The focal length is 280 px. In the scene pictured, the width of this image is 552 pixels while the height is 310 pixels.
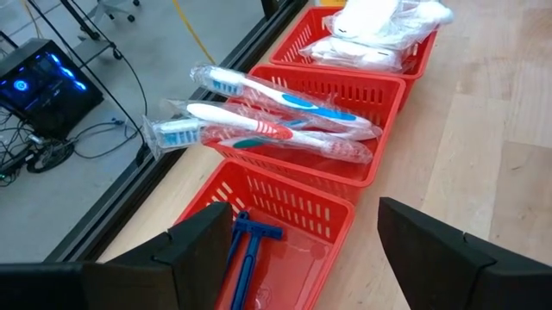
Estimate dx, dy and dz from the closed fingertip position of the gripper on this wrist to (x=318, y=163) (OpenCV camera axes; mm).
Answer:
(28, -14, 156)

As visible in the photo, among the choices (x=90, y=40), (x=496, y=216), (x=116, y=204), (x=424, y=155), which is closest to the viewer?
(x=496, y=216)

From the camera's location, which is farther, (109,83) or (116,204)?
(109,83)

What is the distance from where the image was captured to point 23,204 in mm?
1610

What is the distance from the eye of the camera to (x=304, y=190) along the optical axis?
7.67 inches

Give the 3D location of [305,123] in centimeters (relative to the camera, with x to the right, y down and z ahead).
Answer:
(2.5, -3.2, 25.9)

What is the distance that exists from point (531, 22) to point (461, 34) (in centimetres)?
7.1

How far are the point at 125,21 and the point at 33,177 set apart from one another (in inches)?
77.38

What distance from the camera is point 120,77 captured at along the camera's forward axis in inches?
88.55

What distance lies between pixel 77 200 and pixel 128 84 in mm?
1007

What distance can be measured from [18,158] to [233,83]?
229.2cm

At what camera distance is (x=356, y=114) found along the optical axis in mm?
278

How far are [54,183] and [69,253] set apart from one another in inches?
71.37

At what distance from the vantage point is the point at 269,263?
0.225 meters

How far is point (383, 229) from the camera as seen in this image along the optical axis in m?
0.100

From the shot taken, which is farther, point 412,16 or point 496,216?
point 412,16

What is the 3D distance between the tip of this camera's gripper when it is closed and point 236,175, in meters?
0.134

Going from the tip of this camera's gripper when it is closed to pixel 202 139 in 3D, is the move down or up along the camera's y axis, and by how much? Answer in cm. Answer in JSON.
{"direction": "up", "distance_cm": 3.5}

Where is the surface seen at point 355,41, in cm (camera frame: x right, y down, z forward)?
(7.6, -11.3, 27.1)

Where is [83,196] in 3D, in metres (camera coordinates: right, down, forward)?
(-1.084, 0.217, 1.535)

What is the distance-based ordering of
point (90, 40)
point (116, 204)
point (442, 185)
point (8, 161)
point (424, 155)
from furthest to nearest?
point (90, 40) → point (8, 161) → point (116, 204) → point (424, 155) → point (442, 185)

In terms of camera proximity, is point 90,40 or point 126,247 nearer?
point 126,247

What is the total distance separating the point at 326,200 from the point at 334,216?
16 millimetres

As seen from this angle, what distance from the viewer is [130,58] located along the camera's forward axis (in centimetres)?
240.0

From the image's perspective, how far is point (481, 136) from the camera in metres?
0.250

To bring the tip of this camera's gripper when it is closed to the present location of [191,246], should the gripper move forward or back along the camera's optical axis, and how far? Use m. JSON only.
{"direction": "back", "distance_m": 0.043}

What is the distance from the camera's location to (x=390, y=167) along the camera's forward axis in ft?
0.833
